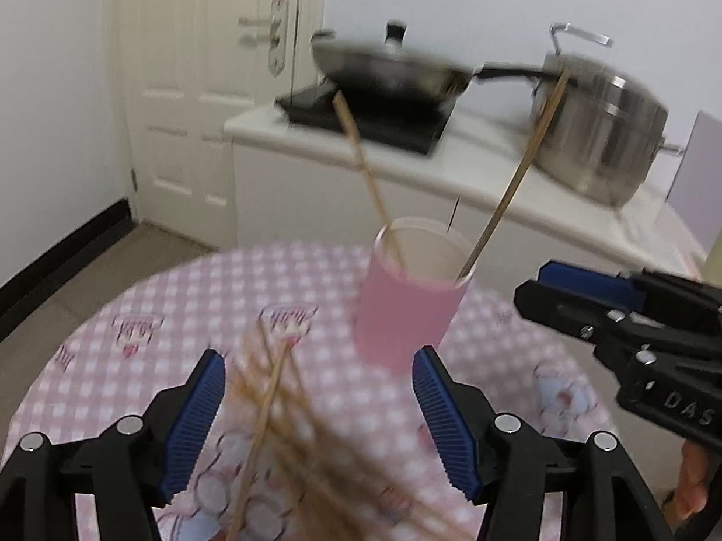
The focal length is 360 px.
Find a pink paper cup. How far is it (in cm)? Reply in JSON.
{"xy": [402, 311], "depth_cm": 26.0}
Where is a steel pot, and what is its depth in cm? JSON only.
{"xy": [386, 69], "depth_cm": 51.3}
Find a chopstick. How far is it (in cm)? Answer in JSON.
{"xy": [551, 105], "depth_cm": 16.8}
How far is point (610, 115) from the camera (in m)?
0.409
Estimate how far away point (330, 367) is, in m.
0.307
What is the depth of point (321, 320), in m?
0.350
